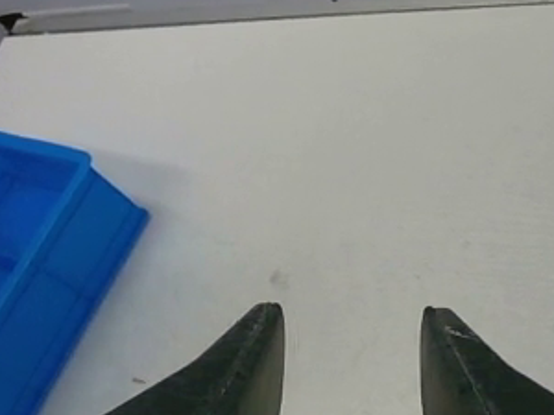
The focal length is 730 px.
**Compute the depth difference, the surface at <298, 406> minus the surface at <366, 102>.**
-11.1cm

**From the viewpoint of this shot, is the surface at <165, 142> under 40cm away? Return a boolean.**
false

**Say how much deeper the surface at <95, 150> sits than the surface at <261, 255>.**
16.2cm

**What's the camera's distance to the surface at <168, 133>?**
67.9cm

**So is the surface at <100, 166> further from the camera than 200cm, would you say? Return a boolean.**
false

